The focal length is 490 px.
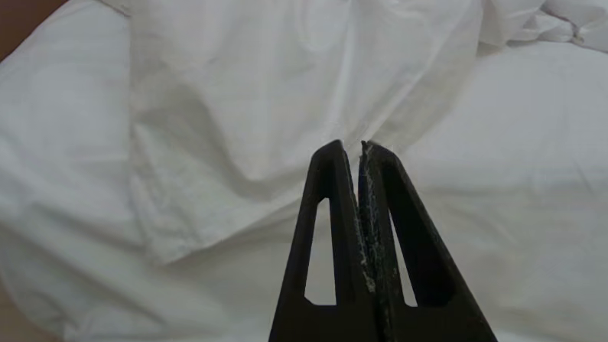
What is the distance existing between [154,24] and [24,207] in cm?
18.4

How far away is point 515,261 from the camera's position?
16.72 inches

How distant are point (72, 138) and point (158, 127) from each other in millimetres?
95

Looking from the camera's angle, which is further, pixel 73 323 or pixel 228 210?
pixel 73 323

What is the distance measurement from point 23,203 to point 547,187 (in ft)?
1.380

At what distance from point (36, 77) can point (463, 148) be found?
14.93 inches

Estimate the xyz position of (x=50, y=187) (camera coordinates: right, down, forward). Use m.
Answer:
(-0.204, 0.014, 0.403)

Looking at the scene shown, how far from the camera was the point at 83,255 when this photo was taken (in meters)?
0.424

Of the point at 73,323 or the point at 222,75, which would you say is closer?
the point at 222,75

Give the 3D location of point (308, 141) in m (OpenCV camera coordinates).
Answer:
(0.003, -0.022, 0.359)

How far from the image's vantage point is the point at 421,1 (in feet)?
1.205

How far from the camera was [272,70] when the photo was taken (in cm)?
36.7

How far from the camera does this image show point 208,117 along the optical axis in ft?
1.169

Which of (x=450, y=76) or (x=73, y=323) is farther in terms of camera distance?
(x=73, y=323)

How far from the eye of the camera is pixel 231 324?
1.633 ft

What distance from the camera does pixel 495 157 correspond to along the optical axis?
390 millimetres

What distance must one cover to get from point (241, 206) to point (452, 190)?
169 millimetres

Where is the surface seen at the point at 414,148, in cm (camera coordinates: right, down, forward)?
(8.8, -1.8, 39.0)

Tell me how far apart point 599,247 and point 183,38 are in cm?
38.1

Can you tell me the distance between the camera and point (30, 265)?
0.468 meters

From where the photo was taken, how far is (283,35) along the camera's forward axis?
0.371m
